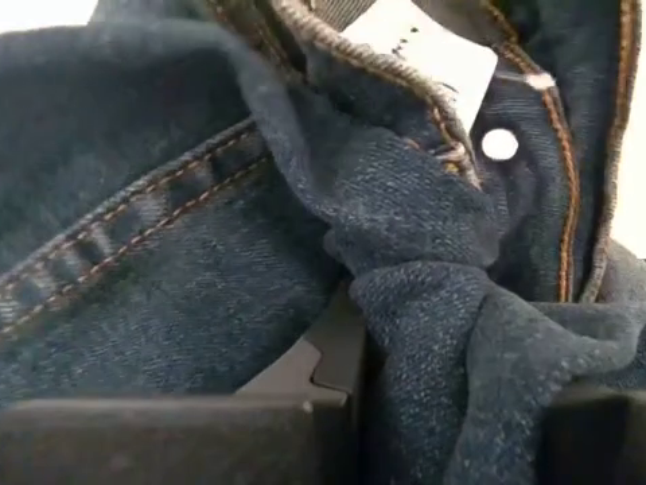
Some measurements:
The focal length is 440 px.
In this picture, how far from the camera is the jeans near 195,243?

~11.3 centimetres

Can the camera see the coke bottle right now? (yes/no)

No

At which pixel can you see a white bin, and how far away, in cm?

No white bin in this image

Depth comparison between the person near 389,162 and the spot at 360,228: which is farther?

Can't see any person

